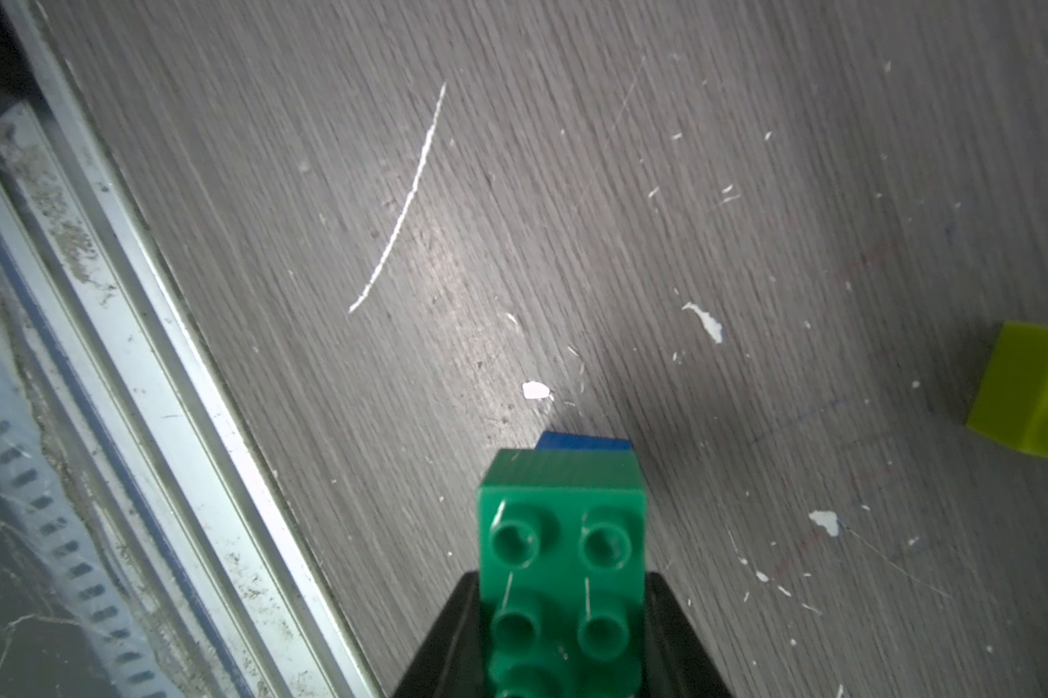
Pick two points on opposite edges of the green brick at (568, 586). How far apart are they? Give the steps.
Physical size ≈ 3.0 cm
Edges: (480, 586), (644, 586)
Size in the image = 644 - 480 = 164 px
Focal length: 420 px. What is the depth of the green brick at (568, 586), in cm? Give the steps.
Distance = focal length * physical size / size in the image = 420 * 3.0 / 164 = 7.7 cm
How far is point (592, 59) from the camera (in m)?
0.126
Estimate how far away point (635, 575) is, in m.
0.076
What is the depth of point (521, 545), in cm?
7.9
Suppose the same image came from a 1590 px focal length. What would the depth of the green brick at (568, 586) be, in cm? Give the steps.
Distance = focal length * physical size / size in the image = 1590 * 3.0 / 164 = 29.1 cm
